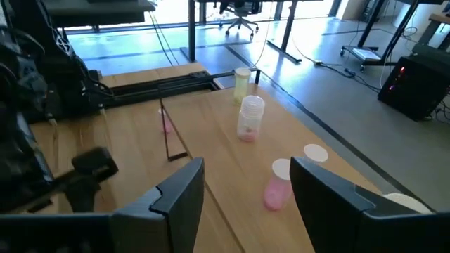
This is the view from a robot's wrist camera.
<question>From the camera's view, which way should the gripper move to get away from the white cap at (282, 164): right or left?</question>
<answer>left</answer>
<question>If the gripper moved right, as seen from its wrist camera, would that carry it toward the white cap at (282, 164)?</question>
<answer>yes</answer>
